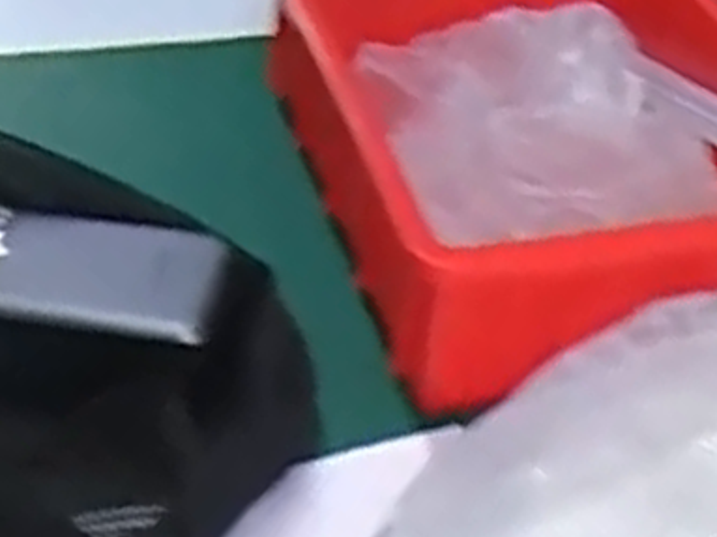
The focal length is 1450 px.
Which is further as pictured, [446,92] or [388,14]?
[388,14]

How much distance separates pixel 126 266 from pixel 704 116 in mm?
209

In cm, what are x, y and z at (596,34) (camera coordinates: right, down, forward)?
(8.3, -8.2, 49.9)

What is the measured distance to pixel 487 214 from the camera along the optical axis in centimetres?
50.0

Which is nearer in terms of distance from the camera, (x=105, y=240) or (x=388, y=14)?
(x=105, y=240)

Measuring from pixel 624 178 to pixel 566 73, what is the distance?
44mm

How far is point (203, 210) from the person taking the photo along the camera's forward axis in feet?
2.312

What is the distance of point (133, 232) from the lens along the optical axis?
1.512 feet

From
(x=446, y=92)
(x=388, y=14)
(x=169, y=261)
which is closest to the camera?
(x=169, y=261)

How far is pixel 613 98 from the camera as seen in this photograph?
0.496 metres

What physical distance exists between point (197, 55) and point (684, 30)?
0.742 feet

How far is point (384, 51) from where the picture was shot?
567 mm

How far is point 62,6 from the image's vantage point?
0.743 meters

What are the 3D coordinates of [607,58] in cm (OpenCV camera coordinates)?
(8.6, -7.2, 49.4)

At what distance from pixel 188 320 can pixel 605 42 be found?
0.573 ft

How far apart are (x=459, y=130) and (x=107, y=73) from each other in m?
0.229

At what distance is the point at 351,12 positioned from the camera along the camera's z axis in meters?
0.575

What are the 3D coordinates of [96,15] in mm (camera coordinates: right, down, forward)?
(-138, -133, 759)

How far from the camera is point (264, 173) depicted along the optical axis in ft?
2.320

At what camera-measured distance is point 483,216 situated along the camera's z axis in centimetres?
50.0

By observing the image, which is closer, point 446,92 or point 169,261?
point 169,261

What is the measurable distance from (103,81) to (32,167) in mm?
130

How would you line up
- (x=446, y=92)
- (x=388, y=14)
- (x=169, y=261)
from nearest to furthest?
(x=169, y=261) → (x=446, y=92) → (x=388, y=14)
